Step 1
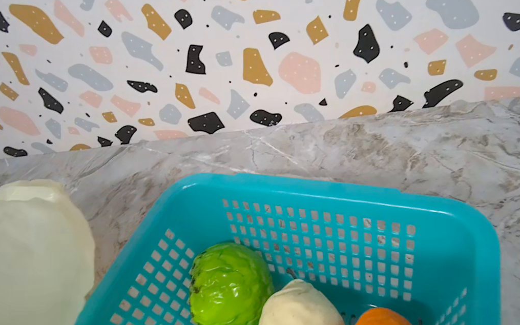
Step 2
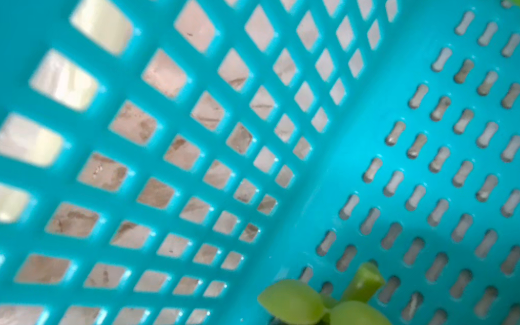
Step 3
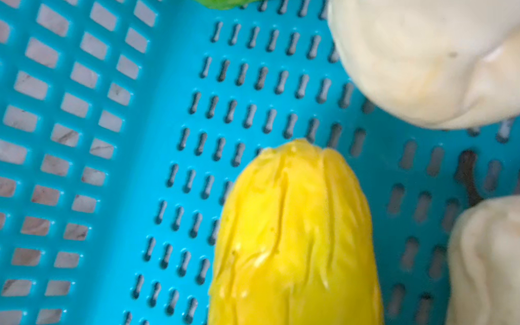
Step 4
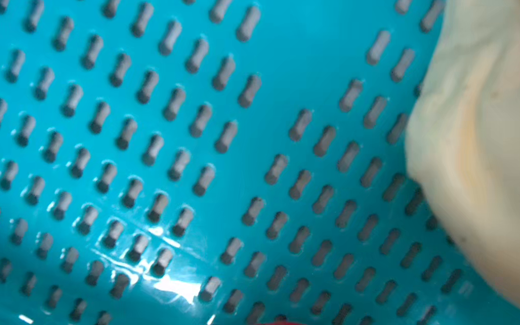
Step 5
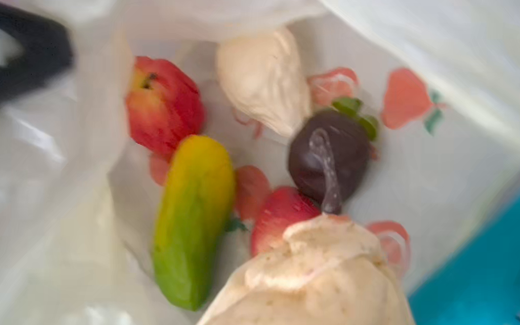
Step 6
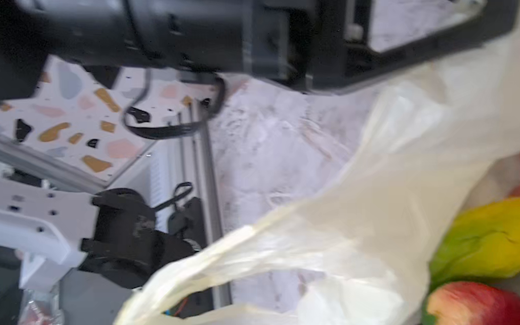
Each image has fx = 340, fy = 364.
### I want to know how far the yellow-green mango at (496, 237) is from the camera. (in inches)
about 8.5 inches

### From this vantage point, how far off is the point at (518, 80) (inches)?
about 5.7 inches

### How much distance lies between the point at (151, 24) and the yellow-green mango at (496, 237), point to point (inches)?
about 9.3 inches

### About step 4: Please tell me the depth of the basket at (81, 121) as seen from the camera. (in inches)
about 4.6 inches

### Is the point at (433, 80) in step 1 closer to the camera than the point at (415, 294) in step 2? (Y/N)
N

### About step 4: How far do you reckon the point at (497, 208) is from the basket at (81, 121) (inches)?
about 4.6 inches

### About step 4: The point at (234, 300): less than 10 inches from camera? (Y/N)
Y

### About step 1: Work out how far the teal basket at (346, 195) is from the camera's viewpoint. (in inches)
about 9.7 inches

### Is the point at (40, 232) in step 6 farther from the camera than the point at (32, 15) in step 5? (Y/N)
Y

